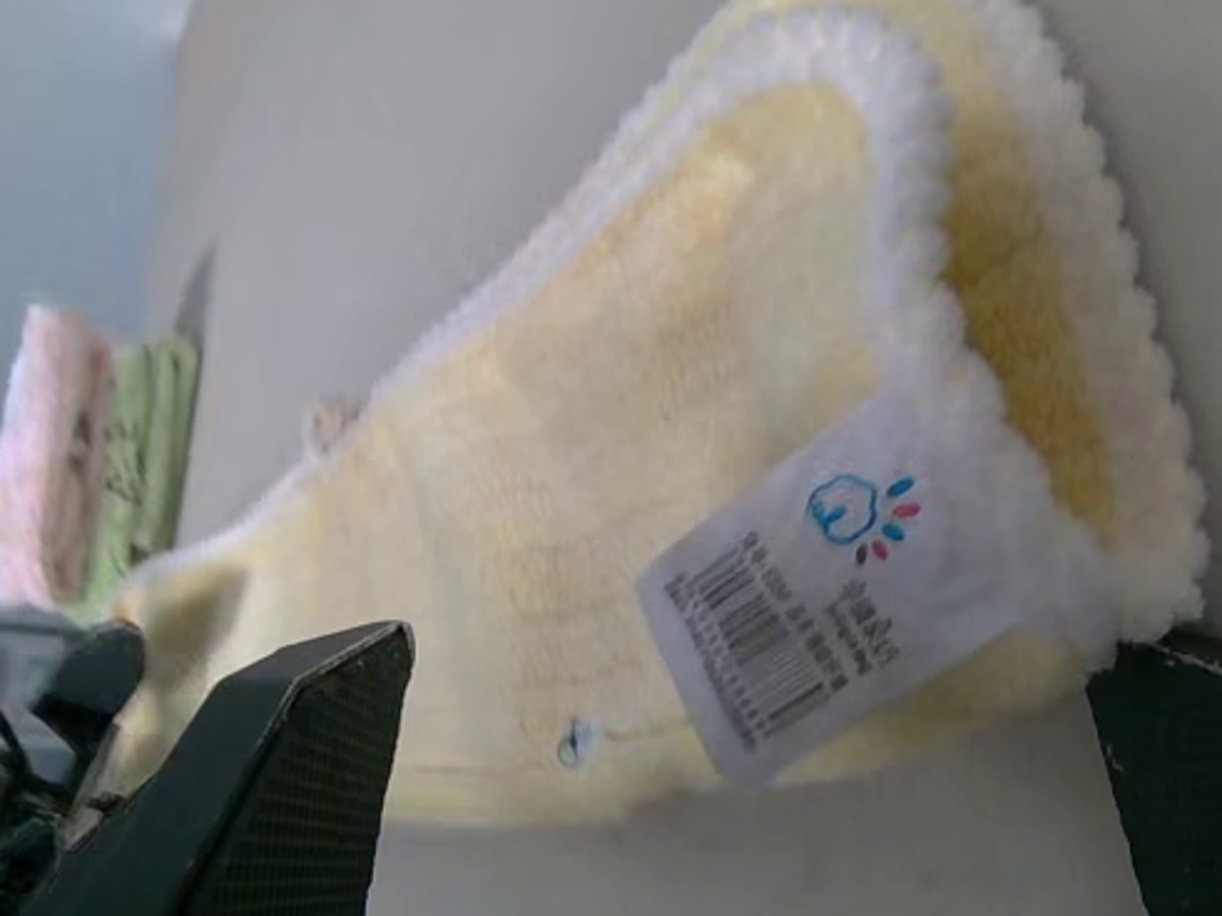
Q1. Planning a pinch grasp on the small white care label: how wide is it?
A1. approximately 2.5 centimetres

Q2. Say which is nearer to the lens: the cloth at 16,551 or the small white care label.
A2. the small white care label

